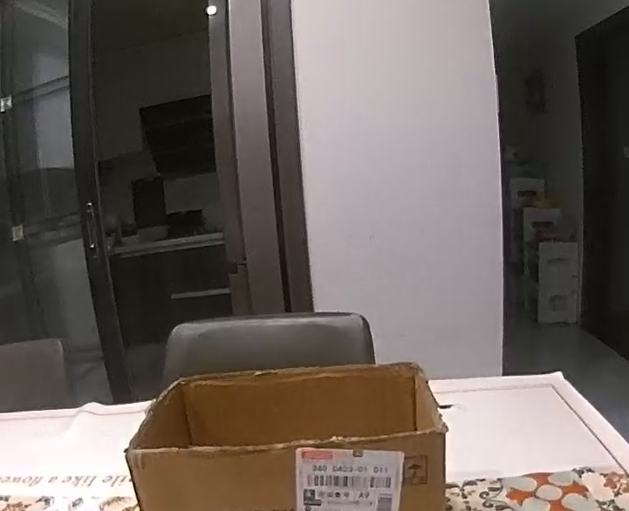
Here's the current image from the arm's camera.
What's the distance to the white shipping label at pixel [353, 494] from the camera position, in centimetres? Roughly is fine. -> 34 centimetres
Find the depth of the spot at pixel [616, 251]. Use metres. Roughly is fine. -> 2.94 metres
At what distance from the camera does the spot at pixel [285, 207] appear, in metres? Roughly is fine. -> 1.62 metres
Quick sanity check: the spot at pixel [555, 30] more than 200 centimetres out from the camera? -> Yes
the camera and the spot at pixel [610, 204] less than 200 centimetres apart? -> No
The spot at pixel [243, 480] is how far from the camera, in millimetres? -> 346 millimetres
